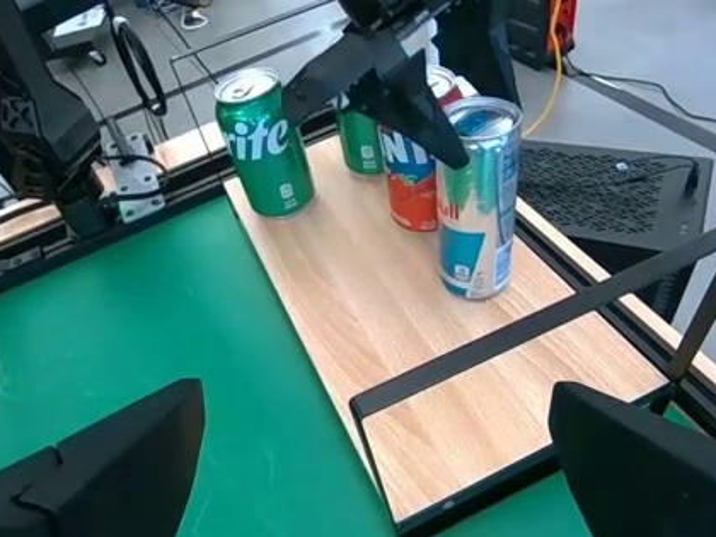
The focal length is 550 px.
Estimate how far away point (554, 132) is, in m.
1.991
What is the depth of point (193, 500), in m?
0.410
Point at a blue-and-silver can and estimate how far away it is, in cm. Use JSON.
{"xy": [476, 202], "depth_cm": 35.2}
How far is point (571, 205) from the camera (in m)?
0.913
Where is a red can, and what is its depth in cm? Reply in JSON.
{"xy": [411, 184], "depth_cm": 43.5}
